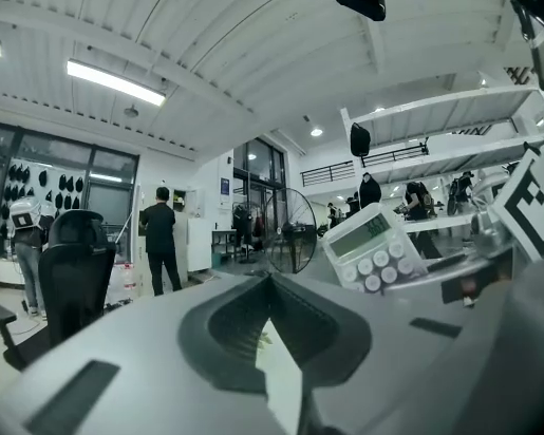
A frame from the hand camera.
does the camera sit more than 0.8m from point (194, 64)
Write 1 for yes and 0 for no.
1
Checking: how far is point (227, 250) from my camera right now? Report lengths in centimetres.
Estimated at 388.1cm.
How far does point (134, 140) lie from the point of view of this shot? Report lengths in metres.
Roughly 2.191m.
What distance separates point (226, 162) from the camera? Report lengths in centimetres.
Around 411.0cm.
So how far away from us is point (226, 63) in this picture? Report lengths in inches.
I'd say 49.8in.
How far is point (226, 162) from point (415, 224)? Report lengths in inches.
Approximately 167.0in.
